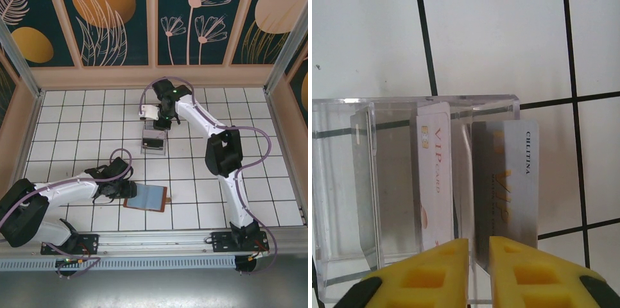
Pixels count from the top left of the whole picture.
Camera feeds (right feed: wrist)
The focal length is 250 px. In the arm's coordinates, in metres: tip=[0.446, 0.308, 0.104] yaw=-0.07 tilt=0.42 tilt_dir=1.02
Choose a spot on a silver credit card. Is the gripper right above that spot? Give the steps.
Silver credit card: pixel (507, 186)
Going straight down, the gripper lands at: (452, 194)
Offset right in the picture ≈ 0.015 m
Offset up in the picture ≈ 0.020 m
Picture right, in the arm's axes = (cos(yaw), sin(yaw)) = (cos(-0.07), sin(-0.07)) = (0.998, -0.070)
Picture up, in the arm's axes = (-sin(yaw), cos(yaw)) = (0.070, 0.998)
Move = offset right * picture right + offset up * picture up = 0.015 * (0.998, -0.070) + 0.020 * (0.070, 0.998) = (0.016, 0.019) m
Target = tip + move = (0.446, 0.308) + (0.016, 0.019) = (0.462, 0.327) m
Distance to move = sqrt(0.016^2 + 0.019^2) = 0.025 m
Lined up (within 0.02 m)? 0.025 >= 0.02, so no
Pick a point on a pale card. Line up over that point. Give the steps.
Pale card: pixel (434, 173)
Going straight down, the gripper lands at: (452, 194)
Offset right in the picture ≈ -0.015 m
Offset up in the picture ≈ 0.024 m
Picture right, in the arm's axes = (cos(yaw), sin(yaw)) = (cos(-0.07), sin(-0.07)) = (0.998, -0.070)
Picture up, in the arm's axes = (-sin(yaw), cos(yaw)) = (0.070, 0.998)
Move = offset right * picture right + offset up * picture up = -0.015 * (0.998, -0.070) + 0.024 * (0.070, 0.998) = (-0.013, 0.025) m
Target = tip + move = (0.446, 0.308) + (-0.013, 0.025) = (0.433, 0.333) m
Distance to move = sqrt((-0.013)^2 + 0.025^2) = 0.028 m
Already lined up (within 0.02 m)? 0.028 >= 0.02, so no
